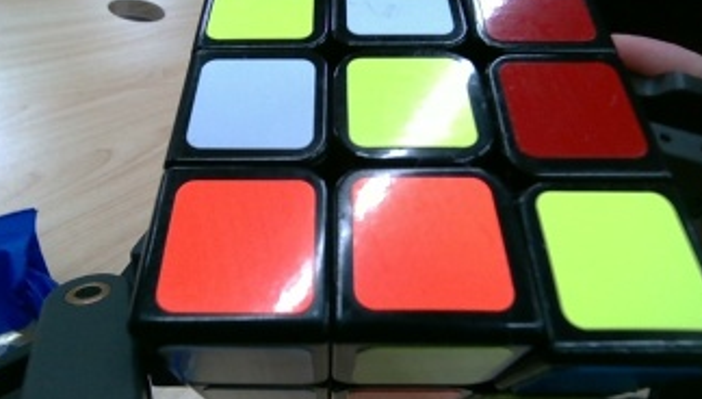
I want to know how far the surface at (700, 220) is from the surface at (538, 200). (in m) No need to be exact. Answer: About 0.10 meters.
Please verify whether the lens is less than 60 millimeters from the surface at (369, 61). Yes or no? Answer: No.
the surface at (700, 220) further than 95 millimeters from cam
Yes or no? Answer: Yes.
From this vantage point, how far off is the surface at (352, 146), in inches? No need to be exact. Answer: About 3 inches.
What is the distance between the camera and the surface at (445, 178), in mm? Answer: About 64 millimeters.
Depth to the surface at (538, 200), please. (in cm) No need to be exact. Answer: About 6 centimeters.
